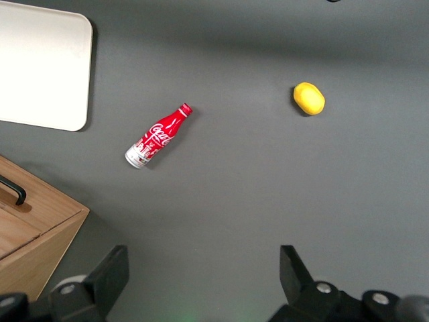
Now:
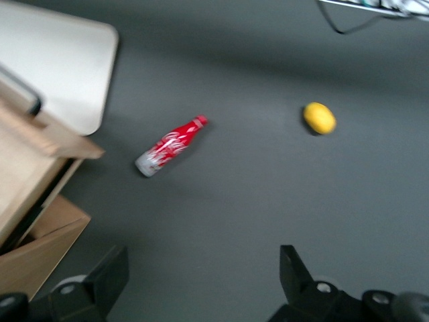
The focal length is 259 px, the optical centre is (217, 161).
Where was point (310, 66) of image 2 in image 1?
[298, 41]
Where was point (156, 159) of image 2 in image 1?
[145, 152]
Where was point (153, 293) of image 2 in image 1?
[155, 275]
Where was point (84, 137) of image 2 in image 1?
[73, 134]
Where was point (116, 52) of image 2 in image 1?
[93, 43]
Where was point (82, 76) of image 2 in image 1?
[61, 71]
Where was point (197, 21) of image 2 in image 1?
[174, 0]
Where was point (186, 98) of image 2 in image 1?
[169, 87]
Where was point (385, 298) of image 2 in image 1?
on the gripper
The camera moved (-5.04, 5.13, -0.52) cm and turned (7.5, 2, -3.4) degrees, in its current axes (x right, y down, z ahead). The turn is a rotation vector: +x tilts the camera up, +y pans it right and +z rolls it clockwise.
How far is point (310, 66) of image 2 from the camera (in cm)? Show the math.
Match in image 1: (298, 41)
Lens distortion: small
Without the rotation = (298, 41) rotated by (-7.5, -2, 3.4) degrees = (290, 85)
Disparity in x = 290 − 310 = -20 px
Pixels from centre = 290 − 217 = 73 px
Depth = (focal length × move right − pixels from centre × move ahead) / disparity = (259 × (-5.04) − 73 × (-0.52)) / (-20) = (-1305.36 − (-37.96)) / (-20) = -1267.4 / (-20) = 63.4 cm
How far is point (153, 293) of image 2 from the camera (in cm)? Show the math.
Match in image 1: (155, 275)
Lens distortion: small
Without the rotation = (155, 275) rotated by (-7.5, -2, 3.4) degrees = (132, 315)
Disparity in y = 315 − 293 = 22 px
Pixels from centre = 315 − 161 = 154 px
Depth = (focal length × move down − pixels from centre × move ahead) / disparity = (259 × 5.13 − 154 × (-0.52)) / 22 = (1328.67 − (-80.08)) / 22 = 1408.75 / 22 = 64.0 cm
